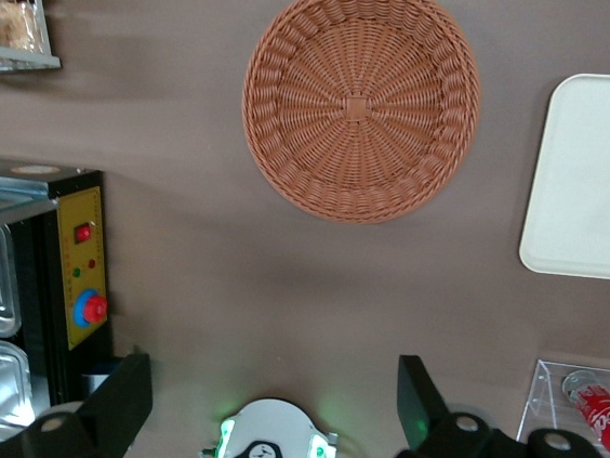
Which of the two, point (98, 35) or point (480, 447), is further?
point (98, 35)

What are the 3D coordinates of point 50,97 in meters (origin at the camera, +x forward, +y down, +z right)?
(0.633, -0.198, -0.385)

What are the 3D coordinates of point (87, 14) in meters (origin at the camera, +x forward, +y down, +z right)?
(0.591, -0.303, -0.308)

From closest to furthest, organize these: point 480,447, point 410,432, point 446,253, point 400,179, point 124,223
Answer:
point 480,447 < point 410,432 < point 400,179 < point 446,253 < point 124,223

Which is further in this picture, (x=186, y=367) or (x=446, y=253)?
(x=186, y=367)

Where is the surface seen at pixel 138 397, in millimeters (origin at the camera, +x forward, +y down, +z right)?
(140, 56, -55)

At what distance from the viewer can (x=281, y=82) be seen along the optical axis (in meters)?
0.563

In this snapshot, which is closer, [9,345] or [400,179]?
[400,179]

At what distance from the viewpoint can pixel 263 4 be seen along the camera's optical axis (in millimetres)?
553

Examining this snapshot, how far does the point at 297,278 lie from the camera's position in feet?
2.148

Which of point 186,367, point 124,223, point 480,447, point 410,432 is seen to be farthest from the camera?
point 186,367

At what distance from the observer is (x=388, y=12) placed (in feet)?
1.660

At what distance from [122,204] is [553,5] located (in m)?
0.655

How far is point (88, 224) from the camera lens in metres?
0.624

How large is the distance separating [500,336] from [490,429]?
0.595 meters

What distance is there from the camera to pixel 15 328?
0.610 meters

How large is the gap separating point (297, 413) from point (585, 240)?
50.6 centimetres

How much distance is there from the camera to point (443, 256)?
611 millimetres

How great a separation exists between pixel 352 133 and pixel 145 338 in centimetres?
49.3

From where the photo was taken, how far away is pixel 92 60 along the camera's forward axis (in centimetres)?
60.8

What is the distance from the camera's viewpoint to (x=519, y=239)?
58.8 cm

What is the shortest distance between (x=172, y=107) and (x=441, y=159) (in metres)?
0.386

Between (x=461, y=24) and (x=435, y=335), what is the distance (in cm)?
44.0
